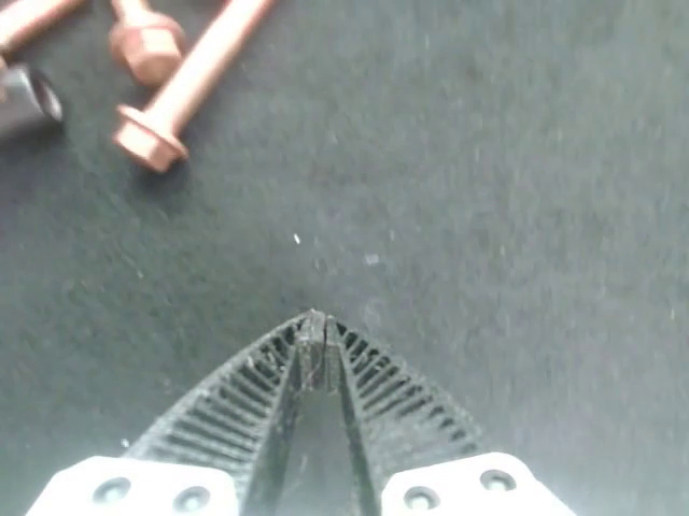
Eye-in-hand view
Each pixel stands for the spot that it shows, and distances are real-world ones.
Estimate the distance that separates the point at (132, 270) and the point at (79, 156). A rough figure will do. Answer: Looks like 4 centimeters.
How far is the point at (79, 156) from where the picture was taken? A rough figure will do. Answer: 15 centimeters.
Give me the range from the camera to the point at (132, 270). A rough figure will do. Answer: The point at (132, 270) sits about 15 centimeters away.
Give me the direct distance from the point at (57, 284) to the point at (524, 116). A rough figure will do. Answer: They're about 15 centimeters apart.
